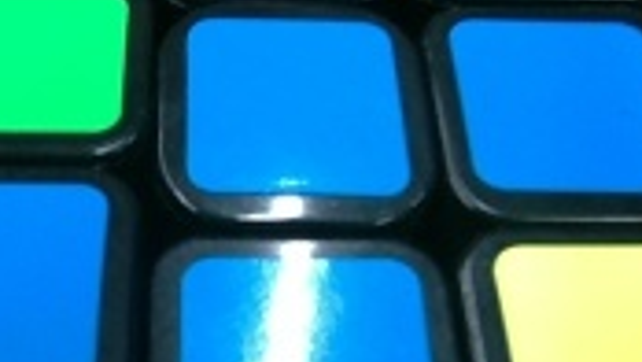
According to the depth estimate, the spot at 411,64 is 7 centimeters from the camera.
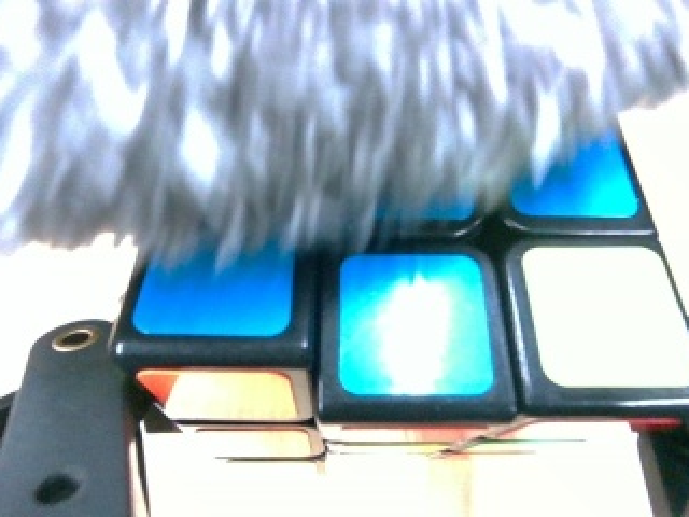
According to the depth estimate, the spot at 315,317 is 6 centimeters from the camera.
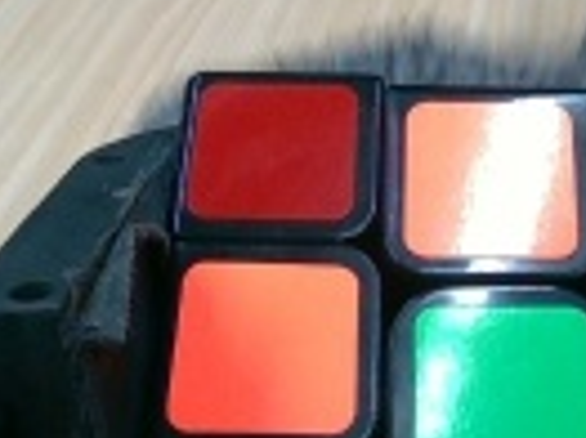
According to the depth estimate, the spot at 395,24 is 38 centimeters from the camera.
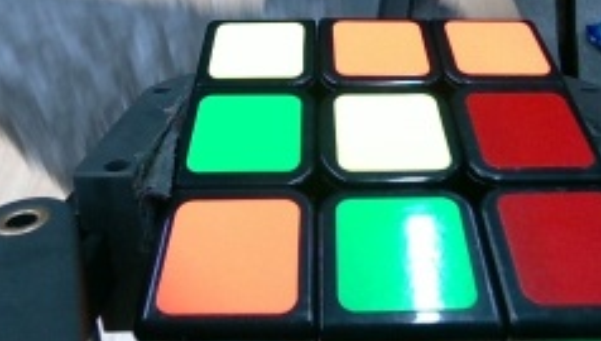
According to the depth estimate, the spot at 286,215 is 7 centimeters from the camera.
